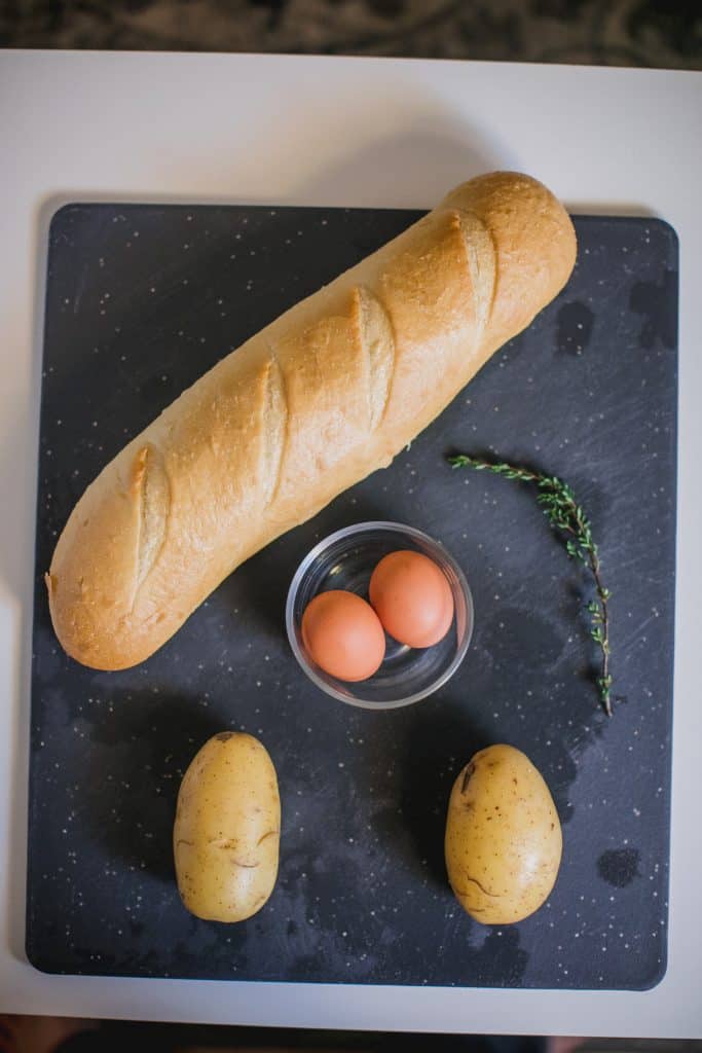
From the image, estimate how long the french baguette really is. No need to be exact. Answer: about 14 in
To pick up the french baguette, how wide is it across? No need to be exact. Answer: about 4 in
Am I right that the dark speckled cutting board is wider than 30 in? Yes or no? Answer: no
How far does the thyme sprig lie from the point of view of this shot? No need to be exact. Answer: about 26 in
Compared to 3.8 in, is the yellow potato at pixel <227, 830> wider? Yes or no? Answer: no
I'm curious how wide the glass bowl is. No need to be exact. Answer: about 4 in
